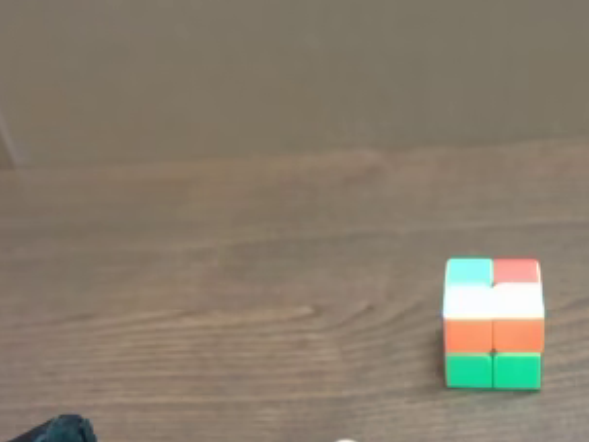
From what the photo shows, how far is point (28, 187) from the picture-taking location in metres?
0.648

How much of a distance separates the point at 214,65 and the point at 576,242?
0.355 m

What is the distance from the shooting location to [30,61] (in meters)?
0.625

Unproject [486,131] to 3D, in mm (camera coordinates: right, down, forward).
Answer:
(182, -85, 577)

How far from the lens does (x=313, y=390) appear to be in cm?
34.3

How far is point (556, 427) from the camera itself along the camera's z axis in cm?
28.7

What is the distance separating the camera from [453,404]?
0.314 metres

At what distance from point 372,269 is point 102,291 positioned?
18.8 cm

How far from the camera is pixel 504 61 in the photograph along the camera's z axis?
541 millimetres

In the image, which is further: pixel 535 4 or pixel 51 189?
pixel 51 189

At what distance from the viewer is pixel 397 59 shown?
559mm

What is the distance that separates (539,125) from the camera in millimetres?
564

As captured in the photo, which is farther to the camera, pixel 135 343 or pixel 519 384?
pixel 135 343

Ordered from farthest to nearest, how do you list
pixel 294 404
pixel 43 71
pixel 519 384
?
pixel 43 71 → pixel 294 404 → pixel 519 384

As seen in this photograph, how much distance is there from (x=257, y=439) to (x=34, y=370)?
158mm

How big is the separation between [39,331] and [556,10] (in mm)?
464

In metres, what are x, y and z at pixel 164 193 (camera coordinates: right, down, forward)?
(-0.113, -0.024, 0.593)

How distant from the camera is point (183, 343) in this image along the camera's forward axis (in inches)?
15.69

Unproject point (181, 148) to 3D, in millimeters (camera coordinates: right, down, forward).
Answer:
(-106, -70, 643)

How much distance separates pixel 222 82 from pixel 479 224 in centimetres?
27.8

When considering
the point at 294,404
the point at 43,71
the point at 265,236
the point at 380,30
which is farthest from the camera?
the point at 43,71

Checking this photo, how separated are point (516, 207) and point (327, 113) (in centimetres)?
20.7
